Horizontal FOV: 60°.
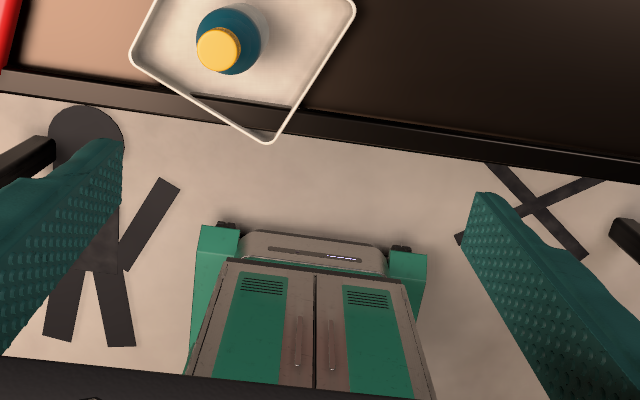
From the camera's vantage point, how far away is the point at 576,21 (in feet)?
1.645

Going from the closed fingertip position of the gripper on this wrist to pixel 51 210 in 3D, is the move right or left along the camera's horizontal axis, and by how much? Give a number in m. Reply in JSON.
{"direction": "left", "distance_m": 0.060}

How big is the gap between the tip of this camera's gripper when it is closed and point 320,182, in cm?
116.3

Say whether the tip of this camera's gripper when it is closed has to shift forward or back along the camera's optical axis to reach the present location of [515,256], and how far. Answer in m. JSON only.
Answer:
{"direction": "back", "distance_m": 0.039}

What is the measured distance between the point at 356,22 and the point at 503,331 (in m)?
1.249

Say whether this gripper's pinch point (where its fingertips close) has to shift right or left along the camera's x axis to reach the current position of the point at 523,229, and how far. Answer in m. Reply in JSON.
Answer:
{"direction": "right", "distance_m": 0.072}

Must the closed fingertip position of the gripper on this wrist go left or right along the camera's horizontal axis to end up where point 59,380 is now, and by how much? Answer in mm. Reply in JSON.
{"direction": "left", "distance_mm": 26}

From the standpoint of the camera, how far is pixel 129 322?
1516 mm

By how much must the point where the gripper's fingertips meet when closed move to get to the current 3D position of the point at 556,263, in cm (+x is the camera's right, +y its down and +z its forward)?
(7.4, 1.9, -5.2)

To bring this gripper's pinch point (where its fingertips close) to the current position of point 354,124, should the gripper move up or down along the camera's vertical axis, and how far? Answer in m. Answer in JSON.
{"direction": "up", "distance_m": 0.068}

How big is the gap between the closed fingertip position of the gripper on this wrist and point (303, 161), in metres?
1.146

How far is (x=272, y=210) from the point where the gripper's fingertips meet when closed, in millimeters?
1196

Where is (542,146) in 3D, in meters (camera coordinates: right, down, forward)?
(0.210, -0.050, 0.527)

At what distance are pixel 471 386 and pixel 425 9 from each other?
1.357 metres

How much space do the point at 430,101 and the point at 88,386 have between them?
0.490 meters

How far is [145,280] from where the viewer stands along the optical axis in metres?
1.473

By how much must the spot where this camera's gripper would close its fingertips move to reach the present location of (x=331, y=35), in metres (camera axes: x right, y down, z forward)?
(0.018, -0.146, 0.294)

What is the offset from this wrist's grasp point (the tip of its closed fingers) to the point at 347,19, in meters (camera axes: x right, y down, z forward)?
(0.032, -0.158, 0.284)

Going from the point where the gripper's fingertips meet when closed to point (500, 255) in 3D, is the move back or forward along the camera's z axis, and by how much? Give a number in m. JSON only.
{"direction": "back", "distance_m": 0.028}

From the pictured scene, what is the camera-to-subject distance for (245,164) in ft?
4.439
